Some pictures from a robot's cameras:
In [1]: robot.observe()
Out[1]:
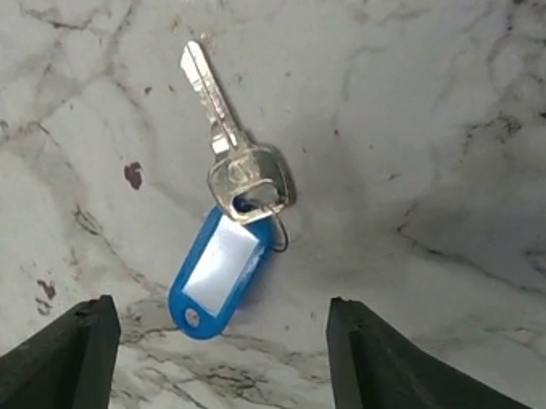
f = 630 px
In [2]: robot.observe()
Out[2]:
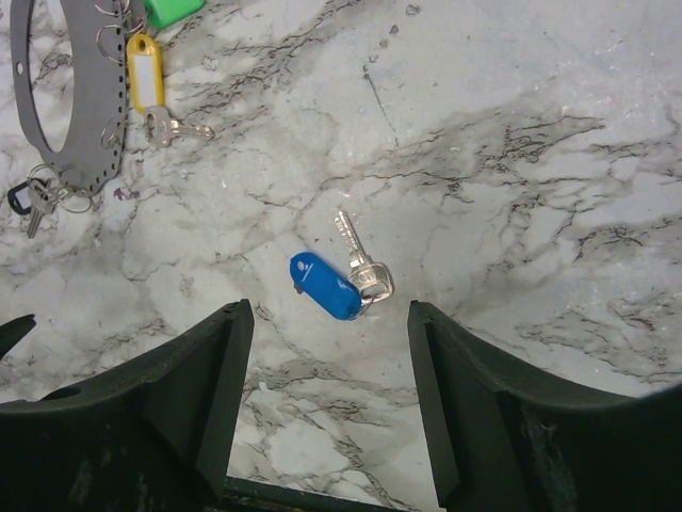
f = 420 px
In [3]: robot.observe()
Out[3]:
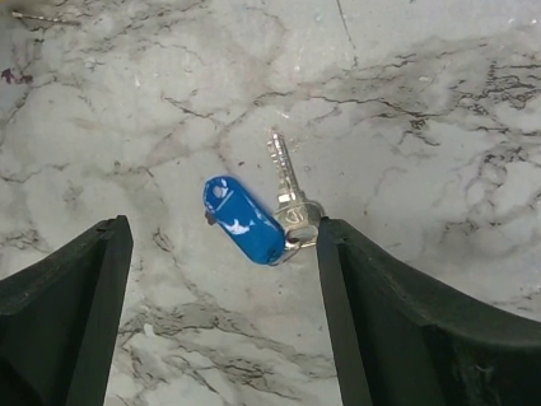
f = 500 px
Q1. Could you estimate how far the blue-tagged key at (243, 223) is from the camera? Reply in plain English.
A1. The camera sees the blue-tagged key at (243, 223) at a depth of 23.5 centimeters.

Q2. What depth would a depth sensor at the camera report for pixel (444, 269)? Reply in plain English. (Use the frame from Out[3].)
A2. The camera sees pixel (444, 269) at a depth of 21.2 centimeters.

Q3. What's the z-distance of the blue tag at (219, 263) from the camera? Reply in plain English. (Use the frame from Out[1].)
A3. The depth at the blue tag at (219, 263) is 19.1 centimeters.

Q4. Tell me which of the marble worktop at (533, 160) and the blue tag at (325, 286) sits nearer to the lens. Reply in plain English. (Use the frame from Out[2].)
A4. Of the marble worktop at (533, 160) and the blue tag at (325, 286), the shallower in depth is the marble worktop.

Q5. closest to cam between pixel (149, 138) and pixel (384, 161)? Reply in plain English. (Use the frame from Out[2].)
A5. From the camera's viewpoint, the closer of pixel (149, 138) and pixel (384, 161) is pixel (384, 161).

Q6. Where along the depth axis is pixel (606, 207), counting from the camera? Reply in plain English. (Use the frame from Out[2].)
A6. Measured from the camera, pixel (606, 207) is 18.1 centimeters away.

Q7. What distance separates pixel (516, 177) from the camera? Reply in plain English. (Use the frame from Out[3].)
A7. Measured from the camera, pixel (516, 177) is 19.7 centimeters away.

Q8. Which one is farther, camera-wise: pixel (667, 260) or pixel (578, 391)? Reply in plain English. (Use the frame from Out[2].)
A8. Of pixel (667, 260) and pixel (578, 391), the more distant from the viewpoint is pixel (667, 260).

